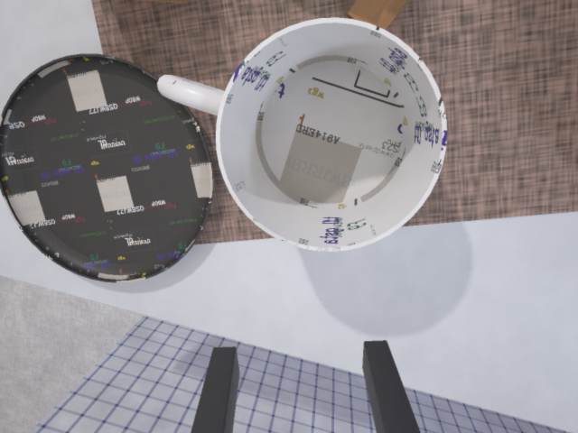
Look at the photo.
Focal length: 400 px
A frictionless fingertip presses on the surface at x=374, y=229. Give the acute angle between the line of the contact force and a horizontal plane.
Approximately 1 deg

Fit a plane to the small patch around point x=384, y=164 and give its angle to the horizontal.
Approximately 0 deg

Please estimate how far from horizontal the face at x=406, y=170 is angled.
Approximately 86 deg

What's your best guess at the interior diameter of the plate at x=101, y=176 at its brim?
Approximately 13.9 cm

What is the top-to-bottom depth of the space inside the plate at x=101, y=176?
Approximately 0.9 cm

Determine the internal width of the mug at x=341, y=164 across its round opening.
Approximately 8.8 cm

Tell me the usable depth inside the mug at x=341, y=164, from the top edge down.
Approximately 7.0 cm

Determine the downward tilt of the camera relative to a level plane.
Approximately 74 deg

